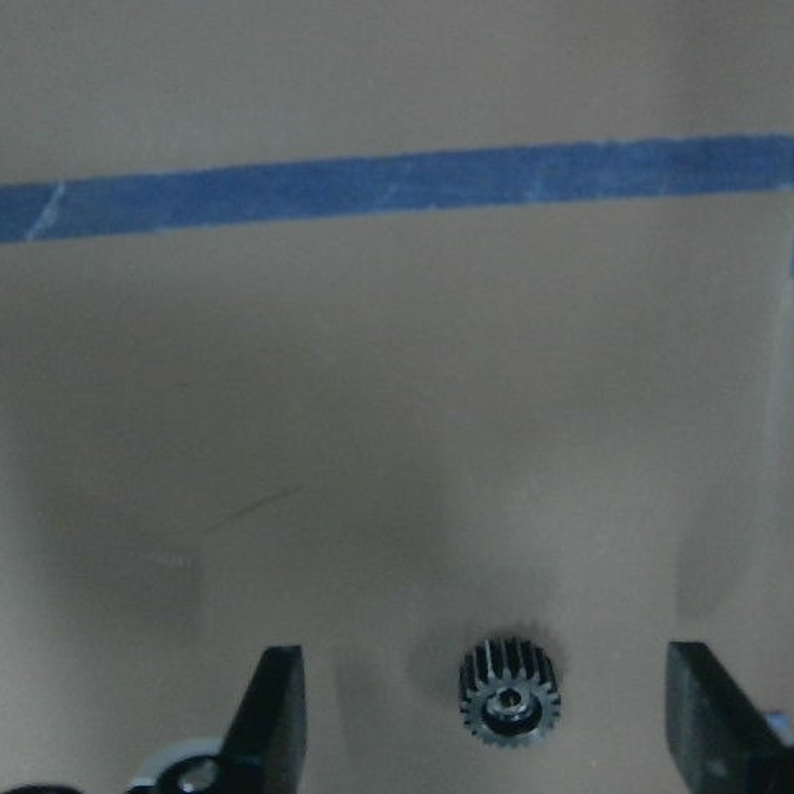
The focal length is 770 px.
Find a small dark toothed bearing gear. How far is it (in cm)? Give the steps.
Pixel: (508, 687)
Endpoints: (510, 639), (510, 745)
Span in the image = 745 - 639 = 106 px
True span ≈ 2.3 cm
Distance from the camera = focal length × true span / span in the image = 770 × 2.3 / 106 = 16.7 cm
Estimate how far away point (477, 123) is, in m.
0.133
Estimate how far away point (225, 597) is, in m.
0.166
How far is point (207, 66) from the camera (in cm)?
13.0
